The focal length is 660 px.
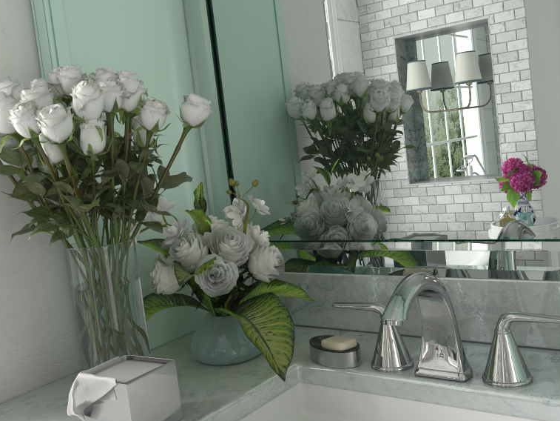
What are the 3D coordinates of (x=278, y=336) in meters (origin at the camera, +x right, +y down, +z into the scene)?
(0.00, 0.24, 1.28)

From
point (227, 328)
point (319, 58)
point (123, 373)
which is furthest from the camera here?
point (319, 58)

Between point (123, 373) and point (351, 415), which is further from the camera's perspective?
point (351, 415)

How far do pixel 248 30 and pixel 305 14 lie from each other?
170 millimetres

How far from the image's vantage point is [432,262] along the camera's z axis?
1.39 m

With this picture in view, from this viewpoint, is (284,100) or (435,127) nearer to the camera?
(435,127)

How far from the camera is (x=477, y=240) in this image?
1343 millimetres

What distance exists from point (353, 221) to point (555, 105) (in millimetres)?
493

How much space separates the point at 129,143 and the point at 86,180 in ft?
0.46

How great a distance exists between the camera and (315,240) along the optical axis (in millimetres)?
1574

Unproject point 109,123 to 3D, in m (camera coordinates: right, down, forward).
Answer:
(-0.30, -0.15, 1.15)

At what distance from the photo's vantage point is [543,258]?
126cm

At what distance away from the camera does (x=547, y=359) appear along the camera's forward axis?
4.04ft

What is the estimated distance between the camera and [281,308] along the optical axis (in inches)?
51.2

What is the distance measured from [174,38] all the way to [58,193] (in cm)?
71

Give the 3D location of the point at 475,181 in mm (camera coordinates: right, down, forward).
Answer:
(389, -59, 1327)

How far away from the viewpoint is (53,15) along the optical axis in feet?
4.48

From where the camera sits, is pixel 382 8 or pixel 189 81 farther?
pixel 189 81

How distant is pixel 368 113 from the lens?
144 centimetres

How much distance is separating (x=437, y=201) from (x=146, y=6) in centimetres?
84

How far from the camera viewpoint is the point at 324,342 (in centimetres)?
134

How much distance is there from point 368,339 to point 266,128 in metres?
0.55

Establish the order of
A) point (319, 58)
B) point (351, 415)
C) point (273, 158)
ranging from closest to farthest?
point (351, 415) < point (319, 58) < point (273, 158)
